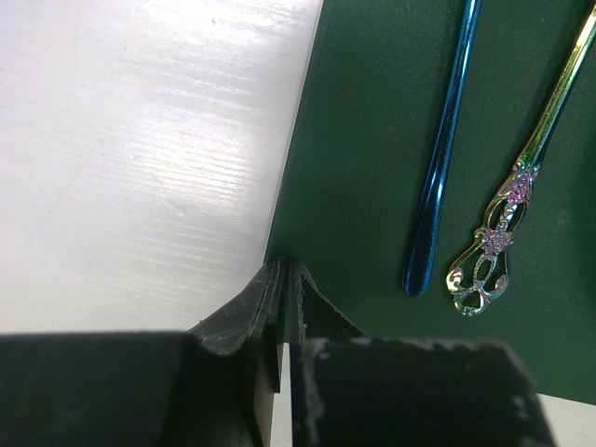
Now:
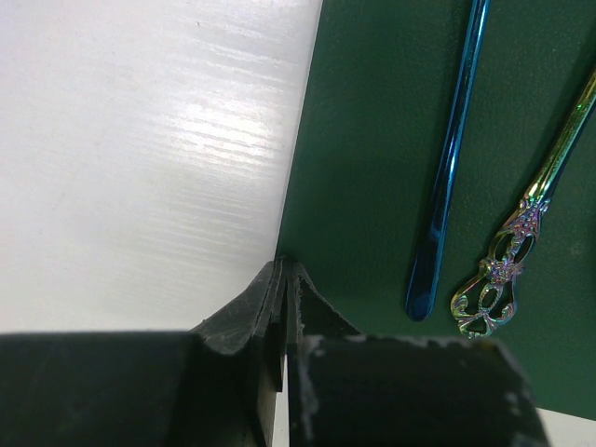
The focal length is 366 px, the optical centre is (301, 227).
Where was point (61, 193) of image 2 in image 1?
[58, 194]
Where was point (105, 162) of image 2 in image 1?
[109, 160]
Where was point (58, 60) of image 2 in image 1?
[67, 55]
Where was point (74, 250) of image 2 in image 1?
[66, 256]
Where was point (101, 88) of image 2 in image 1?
[110, 84]
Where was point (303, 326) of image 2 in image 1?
on the gripper
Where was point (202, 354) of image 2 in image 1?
on the gripper
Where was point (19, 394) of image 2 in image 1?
on the gripper
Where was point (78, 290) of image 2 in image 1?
[67, 301]
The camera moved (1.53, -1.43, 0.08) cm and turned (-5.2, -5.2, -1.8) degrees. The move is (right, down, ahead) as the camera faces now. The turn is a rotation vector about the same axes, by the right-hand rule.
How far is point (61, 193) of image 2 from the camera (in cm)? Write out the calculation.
In image 1: (58, 194)
Lens distortion: small
Without the rotation = (58, 194) rotated by (5.2, 5.2, 1.8) degrees = (102, 156)
Parallax in x = 102 - 61 = 41 px
Pixels from centre = 102 - 301 = -199 px
Depth = (focal length * move right - pixels from centre * move ahead) / parallax = (366 * 1.53 - (-199) * 0.08) / 41 = (559.98 - (-15.92)) / 41 = 575.9 / 41 = 14.0 cm
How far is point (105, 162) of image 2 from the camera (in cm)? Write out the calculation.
In image 1: (109, 160)
Lens distortion: small
Without the rotation = (109, 160) rotated by (5.2, 5.2, 1.8) degrees = (149, 123)
Parallax in x = 149 - 105 = 44 px
Pixels from centre = 149 - 301 = -152 px
Depth = (focal length * move right - pixels from centre * move ahead) / parallax = (366 * 1.53 - (-152) * 0.08) / 44 = (559.98 - (-12.16)) / 44 = 572.14 / 44 = 13.0 cm
